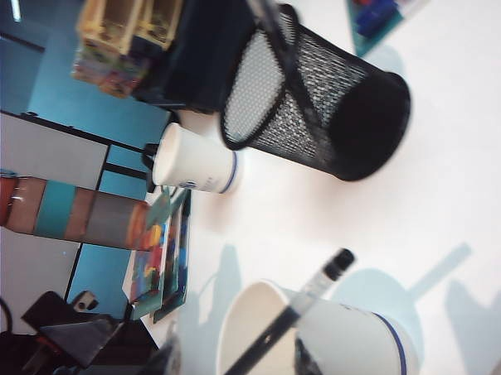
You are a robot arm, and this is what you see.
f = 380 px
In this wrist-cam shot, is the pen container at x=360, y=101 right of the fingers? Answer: yes
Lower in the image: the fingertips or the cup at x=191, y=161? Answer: the fingertips
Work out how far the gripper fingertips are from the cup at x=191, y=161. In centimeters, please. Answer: 32.0 centimeters
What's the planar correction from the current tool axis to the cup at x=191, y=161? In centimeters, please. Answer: 8.1 centimeters left / 9.4 centimeters down
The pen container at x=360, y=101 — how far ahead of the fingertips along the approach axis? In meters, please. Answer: 0.170 meters
